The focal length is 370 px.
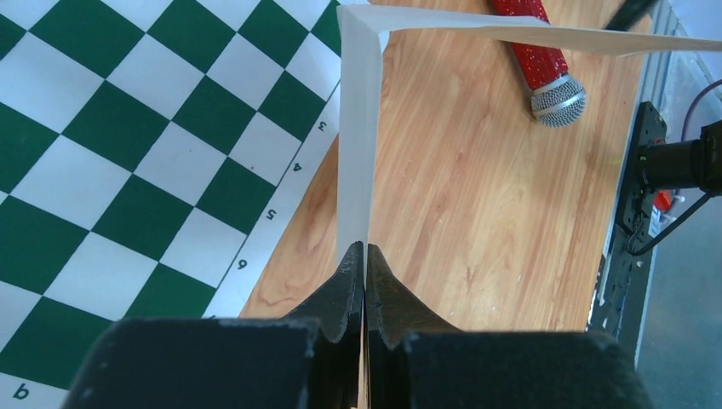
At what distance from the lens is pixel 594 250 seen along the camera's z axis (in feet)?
1.480

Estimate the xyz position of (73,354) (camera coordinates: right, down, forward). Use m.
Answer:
(-0.152, 0.076, 0.188)

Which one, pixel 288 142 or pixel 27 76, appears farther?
pixel 288 142

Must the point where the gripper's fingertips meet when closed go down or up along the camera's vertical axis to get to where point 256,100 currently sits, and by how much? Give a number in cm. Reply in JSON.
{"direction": "up", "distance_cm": 8.9}

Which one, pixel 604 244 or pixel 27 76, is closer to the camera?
pixel 27 76

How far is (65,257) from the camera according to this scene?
18.9 centimetres

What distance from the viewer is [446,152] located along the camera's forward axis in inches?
13.03

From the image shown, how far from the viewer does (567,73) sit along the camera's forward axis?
36.1cm

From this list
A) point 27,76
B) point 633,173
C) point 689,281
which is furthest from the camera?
point 689,281

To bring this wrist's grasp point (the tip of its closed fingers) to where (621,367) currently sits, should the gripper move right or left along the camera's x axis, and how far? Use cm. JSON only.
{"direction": "right", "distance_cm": 2.4}

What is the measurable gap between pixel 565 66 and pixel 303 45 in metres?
0.262

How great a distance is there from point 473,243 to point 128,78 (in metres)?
0.291

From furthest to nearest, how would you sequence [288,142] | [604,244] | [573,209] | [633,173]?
[633,173], [604,244], [573,209], [288,142]

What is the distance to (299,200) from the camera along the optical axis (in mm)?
256

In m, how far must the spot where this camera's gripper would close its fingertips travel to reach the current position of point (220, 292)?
0.123

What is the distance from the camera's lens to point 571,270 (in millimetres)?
423

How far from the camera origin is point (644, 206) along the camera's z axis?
496mm

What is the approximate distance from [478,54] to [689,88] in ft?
1.703

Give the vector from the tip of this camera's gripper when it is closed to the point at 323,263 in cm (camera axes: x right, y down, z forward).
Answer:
(-3.0, 2.2, 11.5)

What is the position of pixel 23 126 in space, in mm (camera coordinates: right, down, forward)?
(-172, -41, 182)

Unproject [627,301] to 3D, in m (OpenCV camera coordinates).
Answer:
(0.342, 0.123, 0.480)

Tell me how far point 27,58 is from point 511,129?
0.375 m

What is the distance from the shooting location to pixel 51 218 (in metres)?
0.186

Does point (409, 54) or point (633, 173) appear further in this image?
point (633, 173)

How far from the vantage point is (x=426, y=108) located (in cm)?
32.1

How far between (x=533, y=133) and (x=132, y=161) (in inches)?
14.63

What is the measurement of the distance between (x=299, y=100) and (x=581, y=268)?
0.380 meters
